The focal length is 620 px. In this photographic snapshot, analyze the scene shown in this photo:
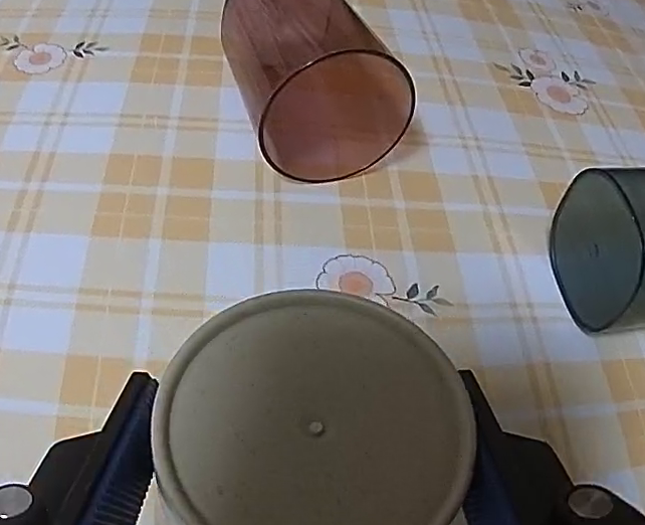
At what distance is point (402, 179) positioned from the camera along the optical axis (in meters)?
0.287

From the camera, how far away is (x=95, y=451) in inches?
3.48

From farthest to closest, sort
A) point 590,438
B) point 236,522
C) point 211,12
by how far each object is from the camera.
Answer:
1. point 211,12
2. point 590,438
3. point 236,522

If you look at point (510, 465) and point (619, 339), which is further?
point (619, 339)

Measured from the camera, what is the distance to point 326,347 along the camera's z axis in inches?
4.18

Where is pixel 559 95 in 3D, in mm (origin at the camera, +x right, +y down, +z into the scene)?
(149, -103, 358)

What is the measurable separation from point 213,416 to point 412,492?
0.033 m

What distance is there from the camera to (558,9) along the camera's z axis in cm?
44.1

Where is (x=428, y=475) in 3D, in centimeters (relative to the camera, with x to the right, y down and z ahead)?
(1.7, 3.3, 9.2)

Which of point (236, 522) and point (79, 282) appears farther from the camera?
point (79, 282)

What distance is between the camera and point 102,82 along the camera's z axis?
0.984 feet

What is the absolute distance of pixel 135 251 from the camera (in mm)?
238

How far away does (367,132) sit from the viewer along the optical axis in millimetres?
262

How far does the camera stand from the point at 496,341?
9.42 inches

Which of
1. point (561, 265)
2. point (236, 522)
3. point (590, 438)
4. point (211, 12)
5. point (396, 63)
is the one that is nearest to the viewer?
point (236, 522)

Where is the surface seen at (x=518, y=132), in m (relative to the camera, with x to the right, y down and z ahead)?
(0.109, -0.071, 0.325)

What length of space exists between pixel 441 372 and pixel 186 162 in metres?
0.198

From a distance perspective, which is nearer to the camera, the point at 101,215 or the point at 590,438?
the point at 590,438

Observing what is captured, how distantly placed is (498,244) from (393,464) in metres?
0.194

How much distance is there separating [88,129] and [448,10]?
0.858 feet

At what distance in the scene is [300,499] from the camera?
0.088 m

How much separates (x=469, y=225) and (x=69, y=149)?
0.187 m

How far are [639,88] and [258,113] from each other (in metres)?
0.298
